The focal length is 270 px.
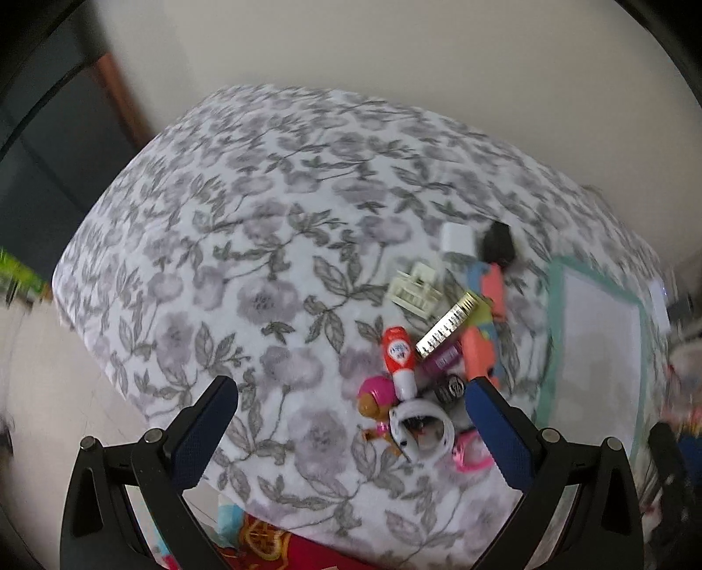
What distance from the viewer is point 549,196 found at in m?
0.339

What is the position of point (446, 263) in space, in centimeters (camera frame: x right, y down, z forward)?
(11.2, -4.4, 29.6)

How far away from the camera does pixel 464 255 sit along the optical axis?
0.900 ft

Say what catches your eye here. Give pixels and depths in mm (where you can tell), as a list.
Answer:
- white watch band (420, 428)
- pink cap (377, 393): 216 mm
- red-and-white bottle (399, 354): 231 mm
- cream hair clip (415, 293): 240 mm
- gold-edged harmonica (446, 323): 233 mm
- floral blanket (246, 246): 309 mm

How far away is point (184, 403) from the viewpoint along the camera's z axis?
0.241 meters

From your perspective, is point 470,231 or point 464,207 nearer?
point 470,231

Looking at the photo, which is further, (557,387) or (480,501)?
(557,387)

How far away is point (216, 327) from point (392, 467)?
9.19 inches

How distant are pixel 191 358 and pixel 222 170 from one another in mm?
297

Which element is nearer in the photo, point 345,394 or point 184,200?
point 345,394

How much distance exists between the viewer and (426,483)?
8.33 inches

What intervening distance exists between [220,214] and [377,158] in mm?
241

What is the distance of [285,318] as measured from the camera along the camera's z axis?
0.902 ft

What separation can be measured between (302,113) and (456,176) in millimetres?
308

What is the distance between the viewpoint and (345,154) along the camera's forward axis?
1.202 ft

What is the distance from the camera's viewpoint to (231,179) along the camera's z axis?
0.356 m

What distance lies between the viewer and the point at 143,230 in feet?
1.081

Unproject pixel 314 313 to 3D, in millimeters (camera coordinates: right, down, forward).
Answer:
(-36, 12, 277)
